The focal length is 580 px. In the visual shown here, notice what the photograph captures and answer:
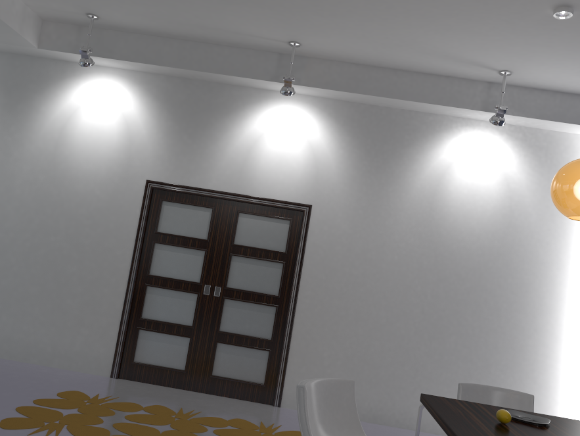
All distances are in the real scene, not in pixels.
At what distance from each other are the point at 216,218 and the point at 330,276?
133cm

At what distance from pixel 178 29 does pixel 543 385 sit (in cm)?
500

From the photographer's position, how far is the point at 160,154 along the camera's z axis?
6.15 meters

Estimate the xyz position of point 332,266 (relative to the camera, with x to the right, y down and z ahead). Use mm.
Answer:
(436, 496, 5951)

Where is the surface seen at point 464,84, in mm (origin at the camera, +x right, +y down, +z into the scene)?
(1724, -1321, 5756)

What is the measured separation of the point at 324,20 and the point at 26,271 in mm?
3955

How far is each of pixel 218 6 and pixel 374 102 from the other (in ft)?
6.22

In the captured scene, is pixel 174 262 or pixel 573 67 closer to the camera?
pixel 573 67

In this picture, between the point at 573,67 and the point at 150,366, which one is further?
the point at 150,366

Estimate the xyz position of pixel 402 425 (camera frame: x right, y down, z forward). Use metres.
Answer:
(1.11, 2.05, 5.78)

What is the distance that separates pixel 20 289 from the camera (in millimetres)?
6084

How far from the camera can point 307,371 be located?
5.87 m

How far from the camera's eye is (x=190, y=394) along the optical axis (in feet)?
18.9

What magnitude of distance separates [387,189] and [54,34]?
12.4 feet

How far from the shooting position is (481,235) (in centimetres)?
591

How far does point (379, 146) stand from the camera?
19.8 ft

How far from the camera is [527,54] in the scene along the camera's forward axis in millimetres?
4978

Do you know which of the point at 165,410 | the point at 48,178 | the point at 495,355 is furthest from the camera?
the point at 48,178

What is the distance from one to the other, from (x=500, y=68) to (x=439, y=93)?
0.64 m

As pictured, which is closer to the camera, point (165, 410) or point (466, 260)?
point (165, 410)

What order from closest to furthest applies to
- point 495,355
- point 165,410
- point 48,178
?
point 165,410, point 495,355, point 48,178

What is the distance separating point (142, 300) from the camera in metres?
6.03

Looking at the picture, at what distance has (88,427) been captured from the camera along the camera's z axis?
430 centimetres
